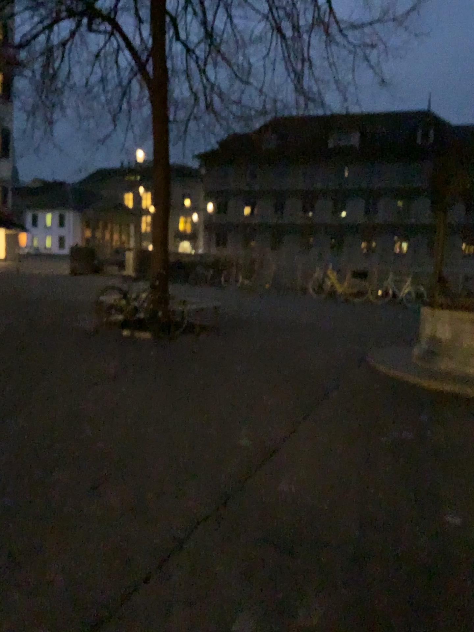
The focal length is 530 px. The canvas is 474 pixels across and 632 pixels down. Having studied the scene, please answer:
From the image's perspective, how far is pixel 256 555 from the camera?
2326 mm

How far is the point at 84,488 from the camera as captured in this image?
282 centimetres

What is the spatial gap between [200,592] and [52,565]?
619 millimetres

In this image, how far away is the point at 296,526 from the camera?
2602mm

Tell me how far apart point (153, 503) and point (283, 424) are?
168 cm

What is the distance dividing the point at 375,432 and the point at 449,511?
1267mm

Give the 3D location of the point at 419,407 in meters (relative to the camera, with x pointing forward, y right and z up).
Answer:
(4.96, 1.72, -0.92)

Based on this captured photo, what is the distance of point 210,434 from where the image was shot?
3.84m

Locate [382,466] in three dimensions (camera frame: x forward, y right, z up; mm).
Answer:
(3443, 950, -1021)

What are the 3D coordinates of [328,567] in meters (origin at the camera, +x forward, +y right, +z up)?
(2.26, 0.39, -1.10)

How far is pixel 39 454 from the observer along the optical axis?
10.6 ft

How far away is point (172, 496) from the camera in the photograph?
2824 millimetres

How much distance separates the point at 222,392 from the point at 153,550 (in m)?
2.66

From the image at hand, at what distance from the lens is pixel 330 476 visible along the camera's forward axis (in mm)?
3227

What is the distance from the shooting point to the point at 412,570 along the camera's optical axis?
90.7 inches

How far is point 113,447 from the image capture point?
3.44 metres
